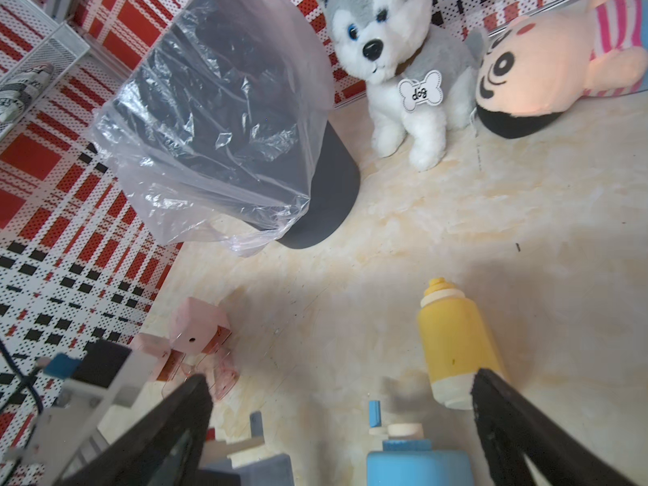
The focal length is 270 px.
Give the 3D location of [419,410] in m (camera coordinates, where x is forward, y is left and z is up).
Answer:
(0.252, -0.090, -0.146)

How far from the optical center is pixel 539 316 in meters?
0.226

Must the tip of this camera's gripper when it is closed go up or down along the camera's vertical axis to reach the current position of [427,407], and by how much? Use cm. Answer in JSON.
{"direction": "down", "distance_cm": 9.3}

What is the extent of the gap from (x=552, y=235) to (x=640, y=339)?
95mm

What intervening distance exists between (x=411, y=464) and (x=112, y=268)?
31.77 inches

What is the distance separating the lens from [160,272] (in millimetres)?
802

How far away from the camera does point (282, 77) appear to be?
274mm

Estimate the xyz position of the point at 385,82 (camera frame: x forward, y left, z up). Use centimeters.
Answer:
(32.8, -7.6, 18.4)

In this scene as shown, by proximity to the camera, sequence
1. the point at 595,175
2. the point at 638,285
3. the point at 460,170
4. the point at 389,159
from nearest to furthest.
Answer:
the point at 638,285, the point at 595,175, the point at 460,170, the point at 389,159

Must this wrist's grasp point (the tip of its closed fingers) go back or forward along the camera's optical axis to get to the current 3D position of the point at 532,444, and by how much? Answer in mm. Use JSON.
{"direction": "back", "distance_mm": 30}

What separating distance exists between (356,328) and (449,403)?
161mm

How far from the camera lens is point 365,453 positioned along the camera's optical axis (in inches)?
10.43

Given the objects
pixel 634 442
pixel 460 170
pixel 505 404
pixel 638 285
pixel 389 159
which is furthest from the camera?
pixel 389 159

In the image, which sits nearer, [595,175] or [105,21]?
[595,175]

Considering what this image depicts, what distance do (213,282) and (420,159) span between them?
474mm

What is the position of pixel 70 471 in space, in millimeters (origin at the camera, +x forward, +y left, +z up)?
(196, 171, -144)

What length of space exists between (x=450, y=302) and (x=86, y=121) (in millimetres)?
900

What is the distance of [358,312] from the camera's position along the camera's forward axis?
1.122 ft

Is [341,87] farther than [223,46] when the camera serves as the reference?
Yes

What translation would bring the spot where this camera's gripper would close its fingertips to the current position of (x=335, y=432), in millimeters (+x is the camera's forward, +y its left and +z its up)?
(197, -8, -139)

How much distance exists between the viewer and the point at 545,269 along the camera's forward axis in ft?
0.780

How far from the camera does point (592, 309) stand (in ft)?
0.679

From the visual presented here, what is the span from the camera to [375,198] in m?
0.416

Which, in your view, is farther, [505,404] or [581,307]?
[581,307]

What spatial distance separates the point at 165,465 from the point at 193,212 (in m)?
0.279

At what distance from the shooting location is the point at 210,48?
0.241 meters

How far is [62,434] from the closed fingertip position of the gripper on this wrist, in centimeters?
20.9
